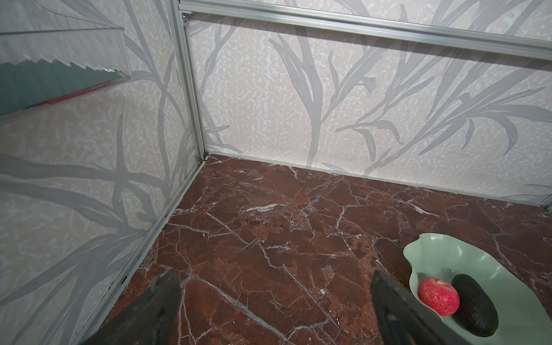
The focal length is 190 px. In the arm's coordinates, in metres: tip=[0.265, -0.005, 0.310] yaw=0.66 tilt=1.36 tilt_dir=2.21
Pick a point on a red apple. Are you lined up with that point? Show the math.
Red apple: pixel (438, 293)
Where the gripper would land, going straight down: below the image
Offset right in the image ≈ 0.323 m
Offset up in the image ≈ 0.096 m
Image right, in the arm's axes = (cos(yaw), sin(yaw)) = (cos(0.66), sin(0.66)) = (0.790, 0.613)
Image up, in the arm's axes = (-sin(yaw), cos(yaw)) = (-0.613, 0.790)
Move = offset right × image right + offset up × image up = 0.323 × (0.790, 0.613) + 0.096 × (-0.613, 0.790) = (0.196, 0.274) m
New position = tip + move = (0.265, -0.005) + (0.196, 0.274) = (0.461, 0.269) m
Distance to move = √(0.196² + 0.274²) = 0.337 m
Lined up (within 0.02 m)? 0.337 ≥ 0.02, so no
